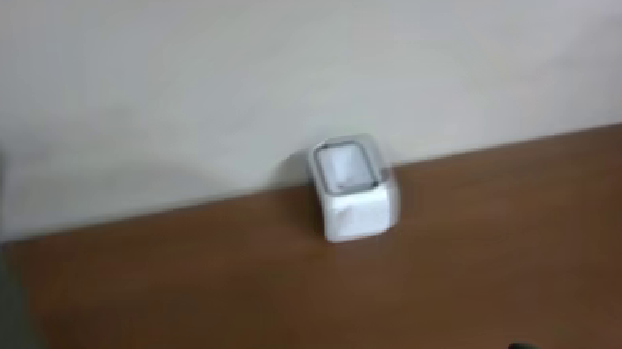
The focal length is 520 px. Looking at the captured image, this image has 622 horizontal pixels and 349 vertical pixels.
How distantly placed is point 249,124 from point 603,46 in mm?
539

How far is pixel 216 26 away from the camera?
627 mm

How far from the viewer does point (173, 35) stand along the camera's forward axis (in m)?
0.617

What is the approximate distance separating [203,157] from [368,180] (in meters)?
0.234

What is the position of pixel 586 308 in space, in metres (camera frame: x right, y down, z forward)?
(0.311, 0.154, 0.618)

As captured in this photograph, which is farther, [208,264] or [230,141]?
[230,141]

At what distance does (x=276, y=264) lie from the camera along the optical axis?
66.8cm

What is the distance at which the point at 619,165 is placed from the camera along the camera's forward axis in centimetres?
83.2

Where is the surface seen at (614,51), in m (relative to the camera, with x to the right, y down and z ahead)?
(0.451, -0.183, 0.833)

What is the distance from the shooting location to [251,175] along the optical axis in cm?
77.4

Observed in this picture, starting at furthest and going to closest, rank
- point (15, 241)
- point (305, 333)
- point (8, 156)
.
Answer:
point (15, 241) > point (8, 156) > point (305, 333)

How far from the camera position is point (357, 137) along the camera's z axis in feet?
2.419

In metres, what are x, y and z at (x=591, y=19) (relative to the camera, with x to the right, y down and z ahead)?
(0.392, -0.218, 0.784)

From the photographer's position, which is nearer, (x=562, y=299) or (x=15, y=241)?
(x=562, y=299)

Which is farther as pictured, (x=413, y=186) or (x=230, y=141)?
(x=413, y=186)

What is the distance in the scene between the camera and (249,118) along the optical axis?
28.17 inches

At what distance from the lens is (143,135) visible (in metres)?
0.682

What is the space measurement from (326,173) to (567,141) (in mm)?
435

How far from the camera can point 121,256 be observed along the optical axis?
2.216 ft

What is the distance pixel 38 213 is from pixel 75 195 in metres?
0.062

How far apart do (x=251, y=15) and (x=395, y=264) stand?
1.181ft

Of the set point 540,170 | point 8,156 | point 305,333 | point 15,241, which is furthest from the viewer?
point 540,170

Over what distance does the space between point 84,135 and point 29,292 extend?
217mm
